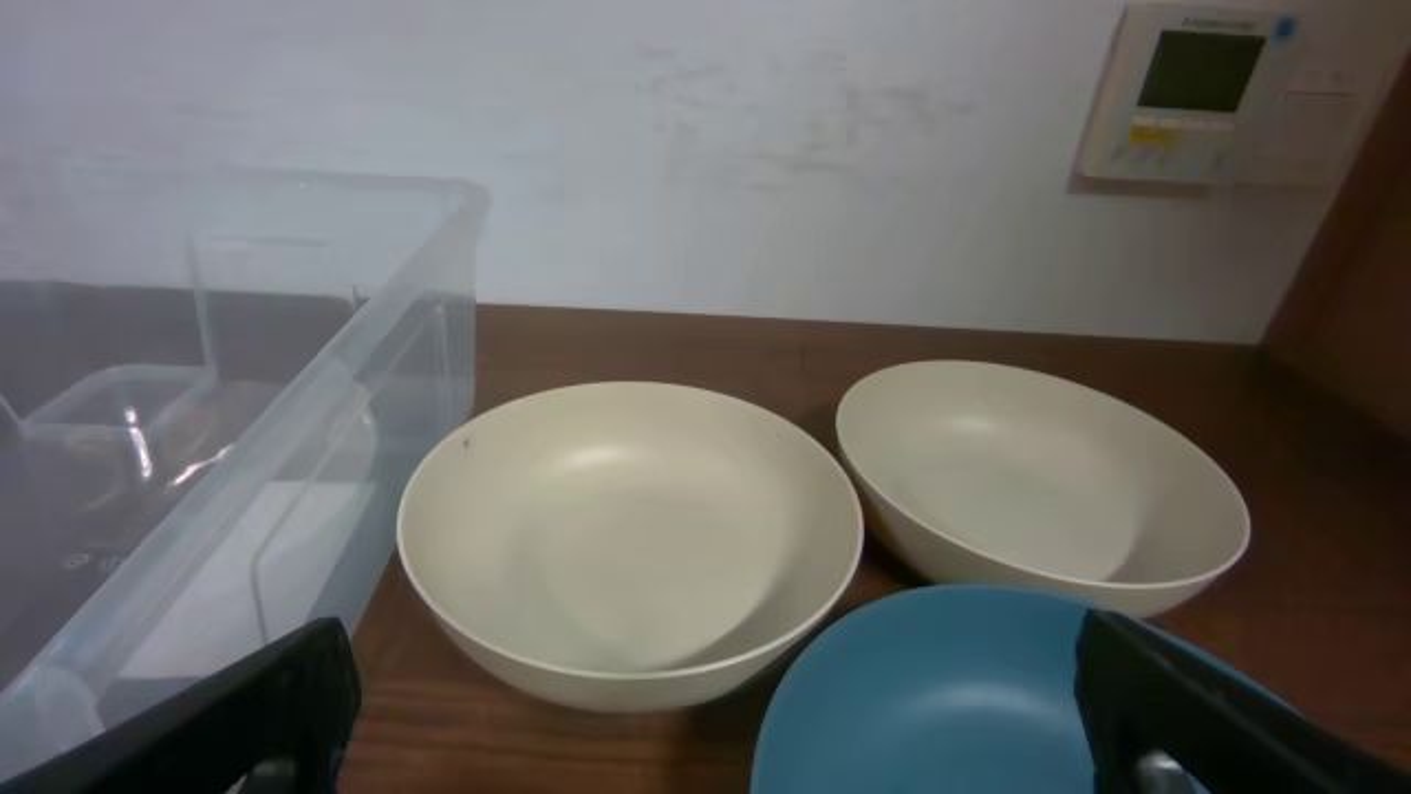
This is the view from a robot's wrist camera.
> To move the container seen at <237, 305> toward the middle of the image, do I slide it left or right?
Right.
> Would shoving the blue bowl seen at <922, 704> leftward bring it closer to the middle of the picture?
Yes.
